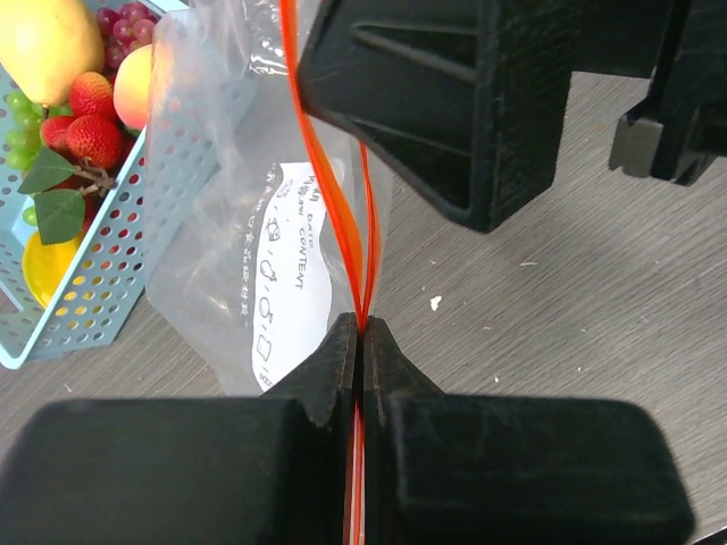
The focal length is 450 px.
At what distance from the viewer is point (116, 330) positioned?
398 mm

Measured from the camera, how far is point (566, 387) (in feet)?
0.89

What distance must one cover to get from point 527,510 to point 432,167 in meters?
0.07

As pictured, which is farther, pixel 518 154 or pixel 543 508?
pixel 518 154

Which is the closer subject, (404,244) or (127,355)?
(404,244)

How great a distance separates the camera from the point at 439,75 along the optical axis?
0.275ft

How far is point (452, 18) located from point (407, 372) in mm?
68

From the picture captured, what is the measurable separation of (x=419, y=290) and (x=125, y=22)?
314mm

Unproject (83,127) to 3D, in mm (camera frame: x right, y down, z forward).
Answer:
(-205, -107, 322)

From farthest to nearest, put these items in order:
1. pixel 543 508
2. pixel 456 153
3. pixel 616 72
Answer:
1. pixel 616 72
2. pixel 456 153
3. pixel 543 508

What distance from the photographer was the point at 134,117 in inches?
12.43

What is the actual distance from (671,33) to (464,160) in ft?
0.14

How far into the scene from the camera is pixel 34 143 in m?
0.39

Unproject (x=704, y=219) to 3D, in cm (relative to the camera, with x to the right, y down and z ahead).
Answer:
(19.2, -3.1, 24.8)

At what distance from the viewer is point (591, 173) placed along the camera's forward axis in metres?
0.27

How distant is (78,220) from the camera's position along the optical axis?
0.32 meters

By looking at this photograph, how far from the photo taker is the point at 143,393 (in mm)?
392

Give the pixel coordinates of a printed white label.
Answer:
(284, 284)

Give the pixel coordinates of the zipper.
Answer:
(365, 293)
